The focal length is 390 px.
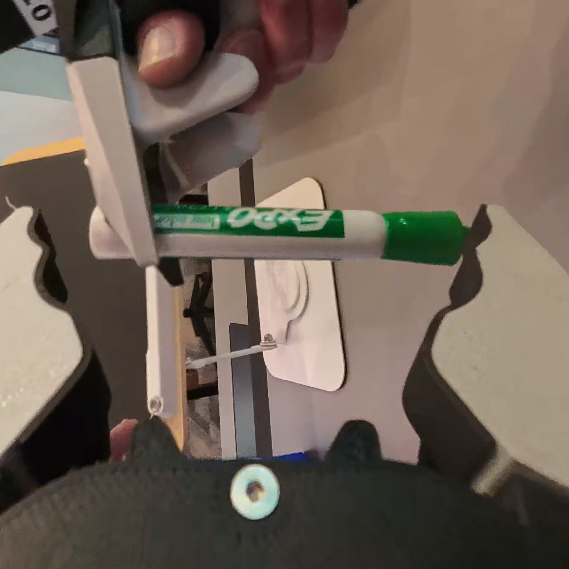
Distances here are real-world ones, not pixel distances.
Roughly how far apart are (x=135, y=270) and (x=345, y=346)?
21.4 centimetres

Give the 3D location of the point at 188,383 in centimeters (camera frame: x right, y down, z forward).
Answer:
(-68.6, 64.5, 285.6)

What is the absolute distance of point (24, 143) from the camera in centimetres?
390.2

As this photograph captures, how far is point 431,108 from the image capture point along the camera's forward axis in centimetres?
28.9

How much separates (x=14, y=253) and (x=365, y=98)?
33.3 centimetres

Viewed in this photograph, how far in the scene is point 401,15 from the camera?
0.299 metres

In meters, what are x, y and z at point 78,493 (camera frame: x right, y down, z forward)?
(-0.026, 0.025, 0.052)

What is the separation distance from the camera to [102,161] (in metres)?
0.108

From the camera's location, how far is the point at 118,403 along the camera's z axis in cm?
36.2

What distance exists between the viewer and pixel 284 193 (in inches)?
18.45

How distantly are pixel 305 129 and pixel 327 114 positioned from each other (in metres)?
0.040

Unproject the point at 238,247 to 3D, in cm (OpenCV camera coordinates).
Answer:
(-1.5, -1.3, 12.1)

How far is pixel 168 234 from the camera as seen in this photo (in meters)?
0.117

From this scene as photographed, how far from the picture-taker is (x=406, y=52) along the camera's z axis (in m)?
0.300

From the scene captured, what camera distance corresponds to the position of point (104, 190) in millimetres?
111
